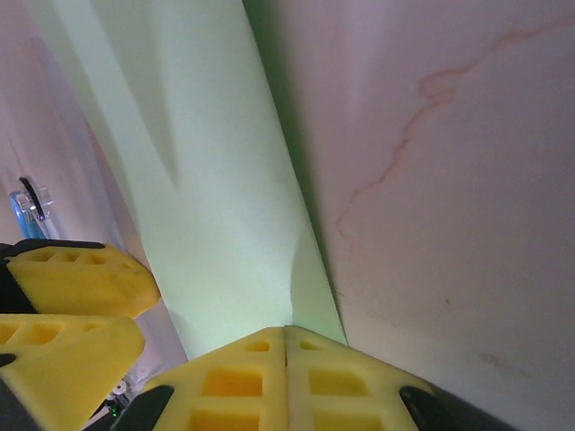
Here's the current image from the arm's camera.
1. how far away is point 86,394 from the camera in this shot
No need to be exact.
0.12 m
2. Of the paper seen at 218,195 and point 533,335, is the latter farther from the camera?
Nope
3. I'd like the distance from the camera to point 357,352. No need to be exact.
0.08 m
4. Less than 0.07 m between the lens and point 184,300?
Nope
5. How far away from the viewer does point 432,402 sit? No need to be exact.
0.06 m
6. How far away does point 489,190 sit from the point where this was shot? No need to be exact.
0.04 m
